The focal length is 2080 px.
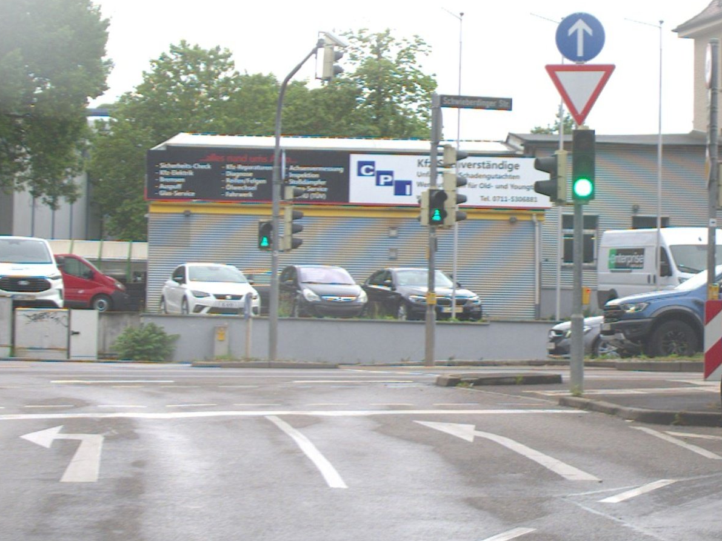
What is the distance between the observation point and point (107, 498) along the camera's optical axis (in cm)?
1230

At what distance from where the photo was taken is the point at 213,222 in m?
64.3

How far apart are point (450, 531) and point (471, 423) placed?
24.3 ft

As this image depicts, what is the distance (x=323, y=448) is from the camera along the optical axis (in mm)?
15703

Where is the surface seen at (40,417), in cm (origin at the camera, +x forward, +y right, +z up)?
(1876, -290, -132)

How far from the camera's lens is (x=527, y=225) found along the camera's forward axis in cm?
6441

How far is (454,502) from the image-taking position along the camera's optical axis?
12.7 meters

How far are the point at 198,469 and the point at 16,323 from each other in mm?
30926

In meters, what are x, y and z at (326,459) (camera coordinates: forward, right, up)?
(14.94, -0.25, -1.35)

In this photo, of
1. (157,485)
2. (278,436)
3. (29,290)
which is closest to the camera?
(157,485)

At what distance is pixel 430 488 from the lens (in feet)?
43.2

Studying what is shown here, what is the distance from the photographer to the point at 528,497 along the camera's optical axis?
12.8 m

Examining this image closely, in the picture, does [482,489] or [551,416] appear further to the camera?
[551,416]

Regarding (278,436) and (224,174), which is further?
(224,174)

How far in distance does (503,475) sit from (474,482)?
0.35 meters

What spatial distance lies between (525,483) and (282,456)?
2.27 metres

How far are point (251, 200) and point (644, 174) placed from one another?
13958 mm

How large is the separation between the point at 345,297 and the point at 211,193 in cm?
1764

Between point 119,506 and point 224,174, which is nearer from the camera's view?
point 119,506

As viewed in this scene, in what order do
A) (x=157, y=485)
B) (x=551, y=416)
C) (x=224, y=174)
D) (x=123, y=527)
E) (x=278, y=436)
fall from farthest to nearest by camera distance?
(x=224, y=174)
(x=551, y=416)
(x=278, y=436)
(x=157, y=485)
(x=123, y=527)

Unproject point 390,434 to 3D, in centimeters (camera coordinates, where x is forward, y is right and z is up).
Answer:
(1717, 25, -134)

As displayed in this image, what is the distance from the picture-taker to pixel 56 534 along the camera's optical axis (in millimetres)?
10569

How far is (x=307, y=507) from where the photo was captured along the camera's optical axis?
1206 cm
